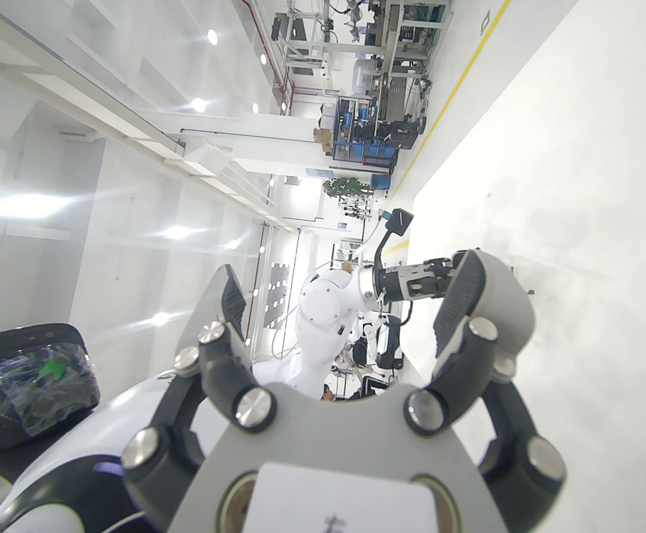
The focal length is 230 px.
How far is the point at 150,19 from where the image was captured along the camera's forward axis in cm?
328.8

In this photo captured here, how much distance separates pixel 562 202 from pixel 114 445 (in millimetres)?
658

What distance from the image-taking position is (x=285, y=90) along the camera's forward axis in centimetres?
603.7

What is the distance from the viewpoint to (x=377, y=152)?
16.111 ft

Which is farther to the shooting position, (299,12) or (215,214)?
(215,214)

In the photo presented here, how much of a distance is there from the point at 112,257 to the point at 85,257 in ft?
1.009

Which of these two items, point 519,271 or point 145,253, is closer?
point 519,271

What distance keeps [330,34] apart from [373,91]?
1.166 m

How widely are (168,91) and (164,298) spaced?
369.8cm

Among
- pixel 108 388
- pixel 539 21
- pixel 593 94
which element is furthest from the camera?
pixel 108 388

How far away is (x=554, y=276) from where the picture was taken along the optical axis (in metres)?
0.247

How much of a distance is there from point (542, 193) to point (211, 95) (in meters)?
5.894

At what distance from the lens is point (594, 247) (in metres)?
0.211

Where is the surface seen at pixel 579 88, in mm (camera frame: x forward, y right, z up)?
(250, 264, 180)

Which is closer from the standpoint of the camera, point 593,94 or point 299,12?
point 593,94

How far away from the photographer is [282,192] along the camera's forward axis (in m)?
6.859

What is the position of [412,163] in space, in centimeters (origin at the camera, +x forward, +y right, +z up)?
(387.6, 121.3, 148.2)

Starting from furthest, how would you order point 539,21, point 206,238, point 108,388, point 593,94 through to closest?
point 206,238, point 108,388, point 539,21, point 593,94

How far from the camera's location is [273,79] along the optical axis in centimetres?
582.0

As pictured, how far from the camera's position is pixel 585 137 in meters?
0.235

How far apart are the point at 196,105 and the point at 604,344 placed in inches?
225.21

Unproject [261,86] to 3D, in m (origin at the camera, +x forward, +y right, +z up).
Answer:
(5.426, -1.954, 3.950)

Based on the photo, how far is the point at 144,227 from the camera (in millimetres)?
3896
